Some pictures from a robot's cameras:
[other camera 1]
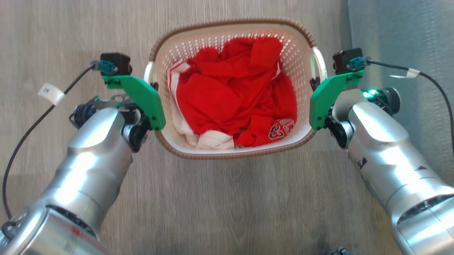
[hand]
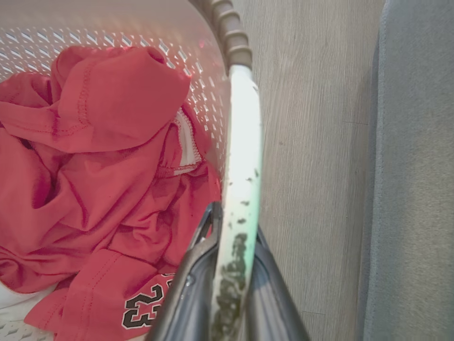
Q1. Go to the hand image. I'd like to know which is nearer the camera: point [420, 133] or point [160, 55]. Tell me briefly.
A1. It's point [160, 55].

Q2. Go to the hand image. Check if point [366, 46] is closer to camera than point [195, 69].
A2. no

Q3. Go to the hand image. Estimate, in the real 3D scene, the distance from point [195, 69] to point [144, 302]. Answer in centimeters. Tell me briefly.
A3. About 16.2 cm apart.

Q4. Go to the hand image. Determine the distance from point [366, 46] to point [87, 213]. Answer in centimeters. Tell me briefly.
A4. Looks like 48.9 cm.

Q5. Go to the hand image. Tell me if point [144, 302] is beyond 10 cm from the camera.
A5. yes

